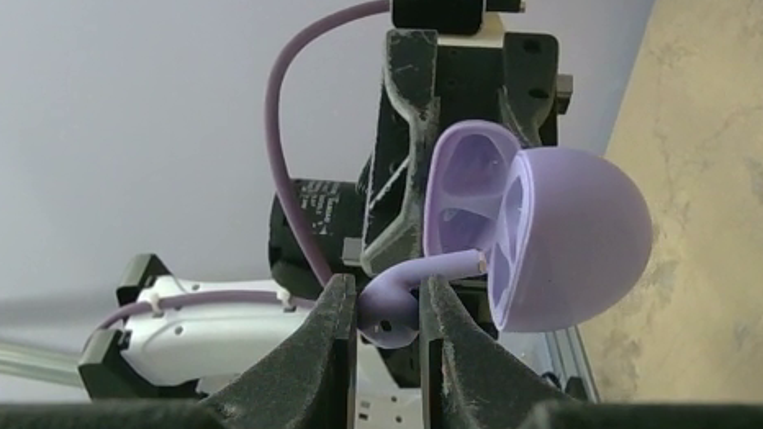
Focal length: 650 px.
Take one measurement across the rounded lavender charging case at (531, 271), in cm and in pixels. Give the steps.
Physical size ≈ 4.7 cm
Edge pixels: (425, 219), (607, 309)
Size in the image = √((607 − 425)² + (309 − 219)²) = 203 px
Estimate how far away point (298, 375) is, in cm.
8.6
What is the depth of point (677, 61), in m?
0.542
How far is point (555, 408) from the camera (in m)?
0.036
